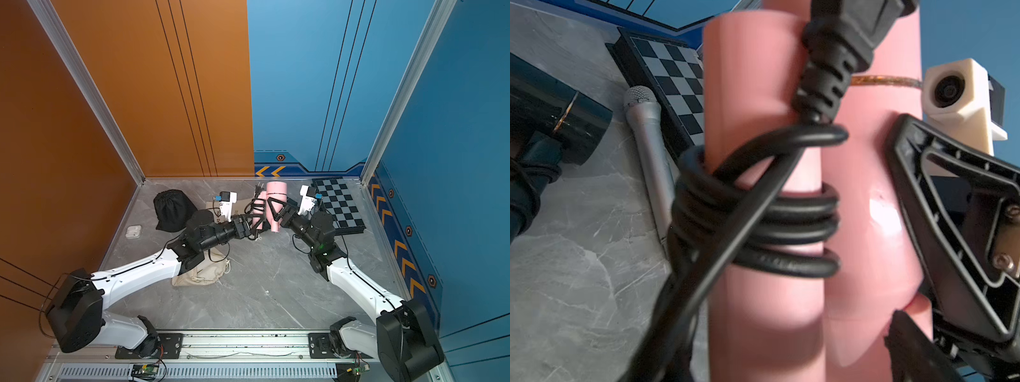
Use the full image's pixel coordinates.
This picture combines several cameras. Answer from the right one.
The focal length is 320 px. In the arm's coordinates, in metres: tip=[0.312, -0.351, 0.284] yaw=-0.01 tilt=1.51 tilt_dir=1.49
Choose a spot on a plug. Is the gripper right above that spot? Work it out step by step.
Plug: pixel (858, 1)
Going straight down, the gripper lands at: (792, 328)
Gap right in the picture ~ -0.051 m, ignoring height (the point only appears right of the landing spot because of the viewpoint)
Gap up in the picture ~ 0.027 m
Picture right, in the arm's axes = (cos(yaw), sin(yaw)) = (cos(-0.01), sin(-0.01)) = (1.000, -0.010)
Picture up, in the arm's axes = (-sin(yaw), cos(yaw)) = (0.010, 1.000)
Move = gap right * picture right + gap up * picture up = -0.051 * (1.000, -0.010) + 0.027 * (0.010, 1.000) = (-0.051, 0.028) m
Target = tip + move = (0.312, -0.351) + (-0.051, 0.028) = (0.261, -0.323) m
Distance to move = sqrt((-0.051)**2 + 0.028**2) = 0.058 m
Lined up (within 0.02 m)? 0.058 >= 0.02, so no
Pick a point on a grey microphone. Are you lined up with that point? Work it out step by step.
Grey microphone: pixel (648, 146)
Going straight down, the gripper lands at: (792, 328)
Gap right in the picture ~ -0.029 m
Gap up in the picture ~ 0.305 m
Picture right, in the arm's axes = (cos(yaw), sin(yaw)) = (cos(-0.01), sin(-0.01)) = (1.000, -0.010)
Picture up, in the arm's axes = (-sin(yaw), cos(yaw)) = (0.010, 1.000)
Move = gap right * picture right + gap up * picture up = -0.029 * (1.000, -0.010) + 0.305 * (0.010, 1.000) = (-0.026, 0.305) m
Target = tip + move = (0.312, -0.351) + (-0.026, 0.305) = (0.286, -0.046) m
Distance to move = sqrt((-0.026)**2 + 0.305**2) = 0.306 m
Lined up (within 0.02 m)? 0.306 >= 0.02, so no
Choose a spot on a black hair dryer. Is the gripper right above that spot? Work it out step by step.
Black hair dryer: pixel (522, 103)
Going straight down, the gripper lands at: (792, 328)
Gap right in the picture ~ -0.142 m
Gap up in the picture ~ 0.216 m
Picture right, in the arm's axes = (cos(yaw), sin(yaw)) = (cos(-0.01), sin(-0.01)) = (1.000, -0.010)
Picture up, in the arm's axes = (-sin(yaw), cos(yaw)) = (0.010, 1.000)
Move = gap right * picture right + gap up * picture up = -0.142 * (1.000, -0.010) + 0.216 * (0.010, 1.000) = (-0.140, 0.217) m
Target = tip + move = (0.312, -0.351) + (-0.140, 0.217) = (0.172, -0.134) m
Distance to move = sqrt((-0.140)**2 + 0.217**2) = 0.258 m
Lined up (within 0.02 m)? 0.258 >= 0.02, so no
